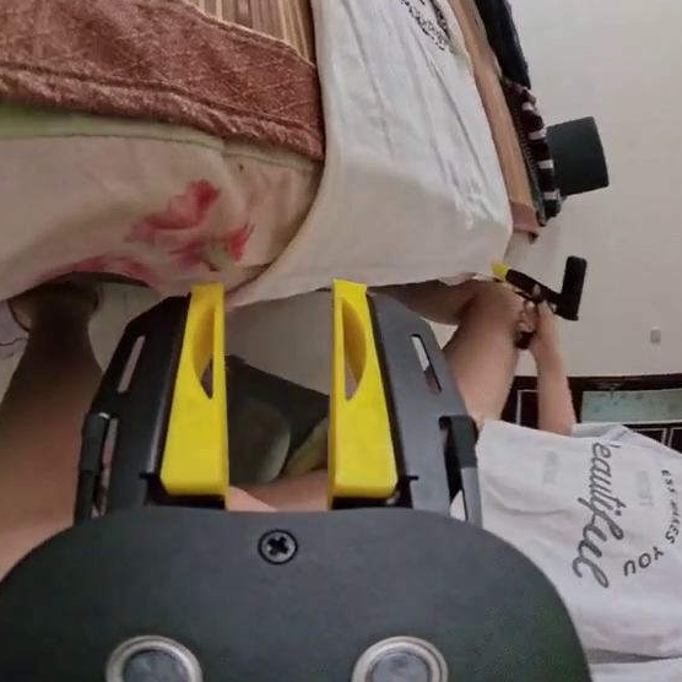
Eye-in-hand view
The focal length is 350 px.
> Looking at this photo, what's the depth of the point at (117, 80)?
95 millimeters
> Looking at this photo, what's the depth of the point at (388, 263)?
388 millimeters
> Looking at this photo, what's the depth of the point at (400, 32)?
332 millimeters
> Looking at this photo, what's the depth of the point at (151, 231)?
168 millimeters
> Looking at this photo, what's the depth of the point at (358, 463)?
74 millimeters
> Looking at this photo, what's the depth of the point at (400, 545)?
55 millimeters
